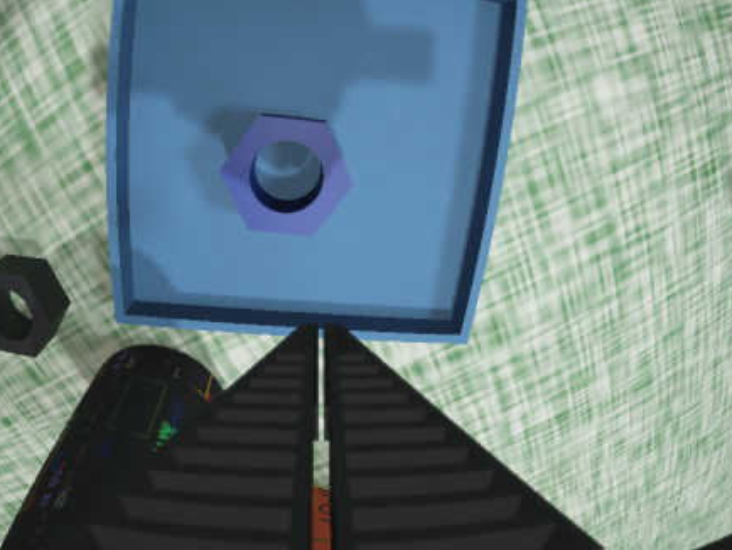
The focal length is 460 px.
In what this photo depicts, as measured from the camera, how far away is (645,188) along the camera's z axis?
19.2 cm

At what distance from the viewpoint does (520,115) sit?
0.564 feet

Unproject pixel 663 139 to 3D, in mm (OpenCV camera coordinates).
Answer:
(143, -64, 184)

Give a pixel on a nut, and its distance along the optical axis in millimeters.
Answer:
[285, 210], 155 millimeters

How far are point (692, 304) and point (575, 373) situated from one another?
0.282 ft

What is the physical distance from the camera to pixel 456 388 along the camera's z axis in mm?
218

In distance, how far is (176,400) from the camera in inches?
6.23

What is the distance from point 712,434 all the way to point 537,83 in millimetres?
310

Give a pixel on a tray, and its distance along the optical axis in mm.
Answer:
(344, 64), 154 mm

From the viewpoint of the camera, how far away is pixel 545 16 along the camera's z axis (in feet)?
0.516

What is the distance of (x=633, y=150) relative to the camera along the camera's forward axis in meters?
0.184

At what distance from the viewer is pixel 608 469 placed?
0.876 ft

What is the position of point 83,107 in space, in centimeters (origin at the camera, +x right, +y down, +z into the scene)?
(-10.7, -6.5, 14.6)

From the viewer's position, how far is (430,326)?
0.626ft
